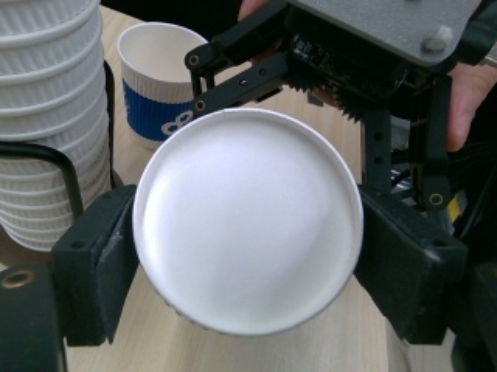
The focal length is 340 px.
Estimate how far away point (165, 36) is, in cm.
29.4
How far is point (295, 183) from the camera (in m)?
0.081
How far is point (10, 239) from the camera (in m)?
0.232
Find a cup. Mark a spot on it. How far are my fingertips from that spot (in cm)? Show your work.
Where the fingertips would meet: at (240, 205), depth ≈ 11.2 cm
Cup: at (156, 44), depth ≈ 29.5 cm
Ahead = object depth − fingertip depth = 29.5 − 11.2 = 18.3 cm
Right of the fingertips ≈ -5.7 cm
Down from the fingertips ≈ -13.1 cm
Distance = √(ahead² + right² + down²) = √(18.3² + (-5.7)² + (-13.1)²) = 23.2 cm
